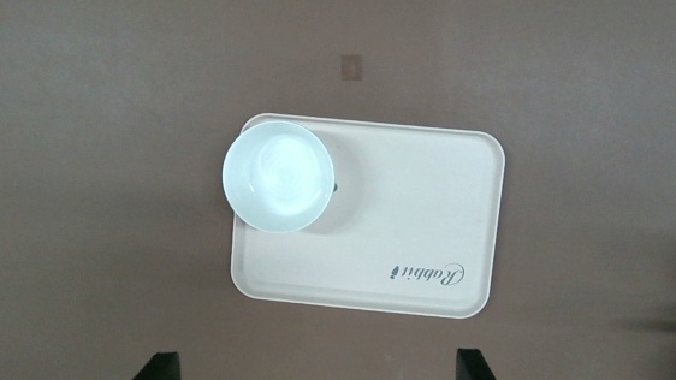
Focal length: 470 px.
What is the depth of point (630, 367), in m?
0.56
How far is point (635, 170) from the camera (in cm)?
53.4
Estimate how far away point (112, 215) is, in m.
0.56
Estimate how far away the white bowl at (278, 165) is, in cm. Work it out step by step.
Physical size ≈ 12.0 cm
Opposite edges: (278, 122), (278, 232)
Size in the image = 232 − 122 = 110 px
Depth = focal length × physical size ÷ size in the image = 470 × 12.0 ÷ 110 = 51.3 cm
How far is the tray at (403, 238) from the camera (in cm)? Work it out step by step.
Physical size ≈ 22.0 cm
Opposite edges: (359, 308), (375, 123)
Size in the image = √((375 − 359)² + (308 − 123)²) = 186 px
Depth = focal length × physical size ÷ size in the image = 470 × 22.0 ÷ 186 = 55.6 cm
